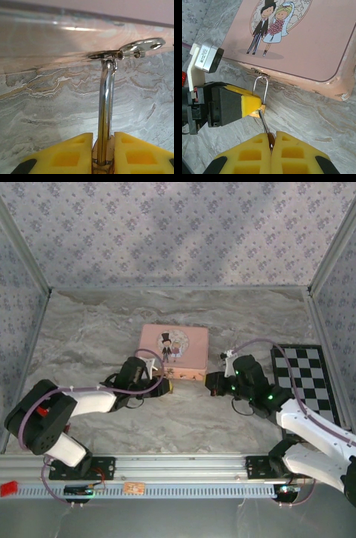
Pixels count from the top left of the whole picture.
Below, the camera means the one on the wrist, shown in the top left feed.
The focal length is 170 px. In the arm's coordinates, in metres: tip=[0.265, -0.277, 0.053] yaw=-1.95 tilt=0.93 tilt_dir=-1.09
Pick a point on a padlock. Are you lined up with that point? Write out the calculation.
Padlock: pixel (106, 95)
Spot straight below the gripper: (67, 135)
Gap right in the image ≈ -0.016 m (measured parallel to the ground, though from here the point appears right of the landing spot)
Gap up in the image ≈ 0.023 m
Image right, in the arm's axes = (cos(yaw), sin(yaw)) = (cos(-1.95), sin(-1.95)) = (-0.370, -0.929)
Image up, in the arm's axes = (-sin(yaw), cos(yaw)) = (0.929, -0.370)
Move = gap right × image right + gap up × image up = -0.016 × (-0.370, -0.929) + 0.023 × (0.929, -0.370) = (0.027, 0.006) m
Target = tip + move = (0.265, -0.277) + (0.027, 0.006) = (0.292, -0.271) m
Distance to move = √(0.027² + 0.006²) = 0.028 m
Lined up (within 0.02 m)? 0.028 ≥ 0.02, so no
